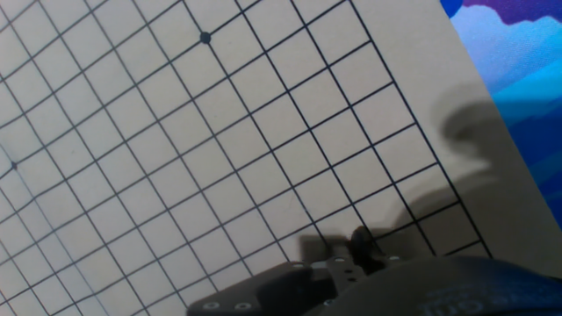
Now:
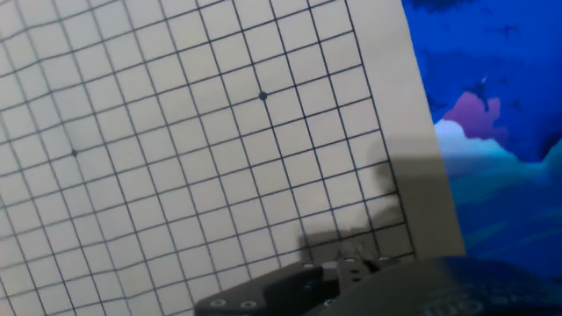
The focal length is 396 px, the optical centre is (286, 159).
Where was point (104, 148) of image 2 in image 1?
[45, 152]
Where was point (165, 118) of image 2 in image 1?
[100, 99]
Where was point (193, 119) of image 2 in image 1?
[130, 91]
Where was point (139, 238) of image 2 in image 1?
[110, 250]
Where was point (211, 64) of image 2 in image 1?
[133, 15]
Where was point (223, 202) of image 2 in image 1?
[194, 188]
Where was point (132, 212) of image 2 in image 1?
[94, 221]
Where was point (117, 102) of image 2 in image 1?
[45, 93]
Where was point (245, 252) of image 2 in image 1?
[236, 245]
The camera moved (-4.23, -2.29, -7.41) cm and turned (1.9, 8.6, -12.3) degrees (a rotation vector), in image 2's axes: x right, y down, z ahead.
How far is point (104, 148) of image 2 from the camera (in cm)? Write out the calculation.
Match in image 1: (45, 152)
Lens distortion: small
Corrected for the turn = (45, 152) rotated by (-1.9, -8.6, 12.3) degrees = (-37, 101)
Parallax in x = -37 - 104 = -141 px
Pixels from centre = -37 - 286 = -323 px
Depth = (focal length · move right - pixels from centre · move ahead) / parallax = (396 · (-4.23) - (-323) · (-7.41)) / (-141) = (-1675.08 - 2393.43) / (-141) = -4068.51 / (-141) = 28.9 cm
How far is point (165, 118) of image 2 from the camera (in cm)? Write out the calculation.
Match in image 1: (100, 99)
Lens distortion: small
Corrected for the turn = (100, 99) rotated by (-1.9, -8.6, 12.3) degrees = (41, 60)
Parallax in x = 41 - 165 = -124 px
Pixels from centre = 41 - 286 = -245 px
Depth = (focal length · move right - pixels from centre · move ahead) / parallax = (396 · (-4.23) - (-245) · (-7.41)) / (-124) = (-1675.08 - 1815.45) / (-124) = -3490.53 / (-124) = 28.1 cm
